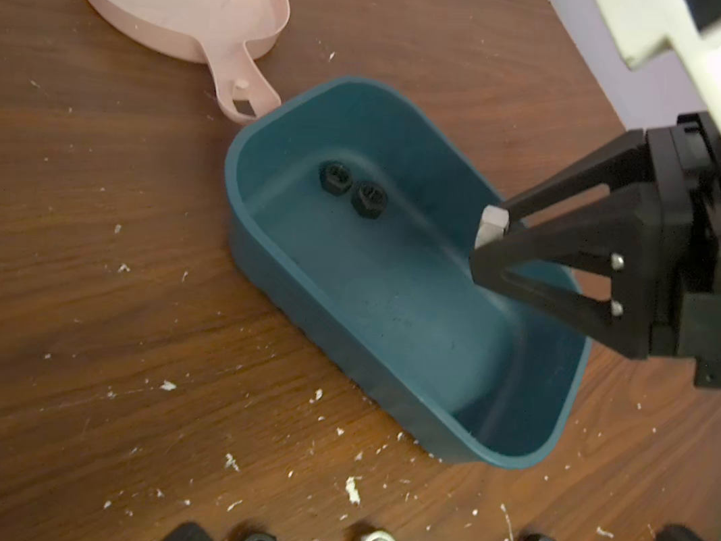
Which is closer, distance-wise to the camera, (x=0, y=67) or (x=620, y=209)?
(x=620, y=209)

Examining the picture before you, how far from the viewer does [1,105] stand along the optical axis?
287mm

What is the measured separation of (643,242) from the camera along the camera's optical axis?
0.143 meters

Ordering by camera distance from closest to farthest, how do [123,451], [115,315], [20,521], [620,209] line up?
[620,209] → [20,521] → [123,451] → [115,315]

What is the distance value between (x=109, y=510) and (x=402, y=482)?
0.492 ft

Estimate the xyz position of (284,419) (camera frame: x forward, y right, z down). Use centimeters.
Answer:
(26.8, -4.1, 8.0)

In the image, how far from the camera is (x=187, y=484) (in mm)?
239

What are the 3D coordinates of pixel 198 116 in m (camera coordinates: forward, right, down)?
(0.332, -0.107, -0.097)

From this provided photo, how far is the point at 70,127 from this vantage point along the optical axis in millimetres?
296

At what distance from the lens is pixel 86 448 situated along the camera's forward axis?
232mm

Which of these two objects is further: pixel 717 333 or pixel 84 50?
pixel 84 50

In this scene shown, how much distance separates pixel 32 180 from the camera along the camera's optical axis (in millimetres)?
275

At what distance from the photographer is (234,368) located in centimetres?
27.1

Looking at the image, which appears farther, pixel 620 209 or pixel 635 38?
pixel 620 209

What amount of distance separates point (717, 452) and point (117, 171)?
0.560 meters

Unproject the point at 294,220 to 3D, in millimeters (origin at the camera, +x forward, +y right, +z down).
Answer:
(325, -43, -31)

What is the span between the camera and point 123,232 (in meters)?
0.281

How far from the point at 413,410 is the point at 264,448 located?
0.084 m

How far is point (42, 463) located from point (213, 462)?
7.0 cm

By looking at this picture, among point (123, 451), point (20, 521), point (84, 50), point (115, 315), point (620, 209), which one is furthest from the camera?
point (84, 50)

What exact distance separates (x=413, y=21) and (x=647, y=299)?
0.440 metres

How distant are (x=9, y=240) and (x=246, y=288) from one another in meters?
0.114

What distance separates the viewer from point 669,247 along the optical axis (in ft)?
0.461
